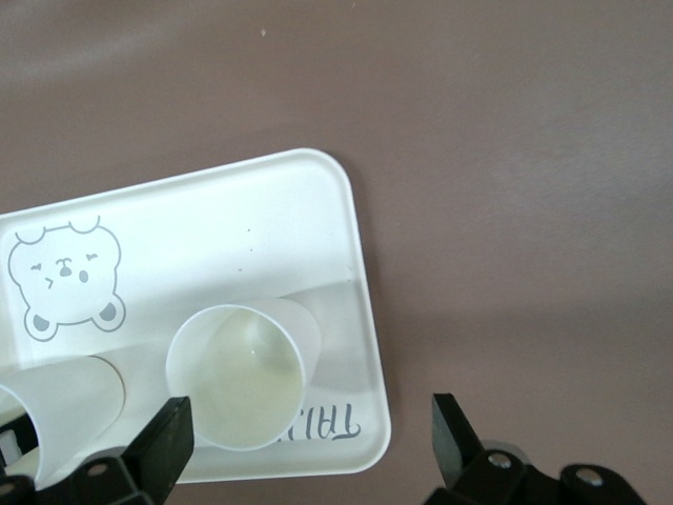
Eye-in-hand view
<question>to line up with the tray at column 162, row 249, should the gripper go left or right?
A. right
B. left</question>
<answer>B.</answer>
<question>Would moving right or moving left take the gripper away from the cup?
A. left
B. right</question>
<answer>B.</answer>
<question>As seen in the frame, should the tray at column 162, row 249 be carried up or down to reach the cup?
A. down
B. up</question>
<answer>A.</answer>
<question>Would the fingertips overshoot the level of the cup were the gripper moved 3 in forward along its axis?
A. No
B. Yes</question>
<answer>A.</answer>
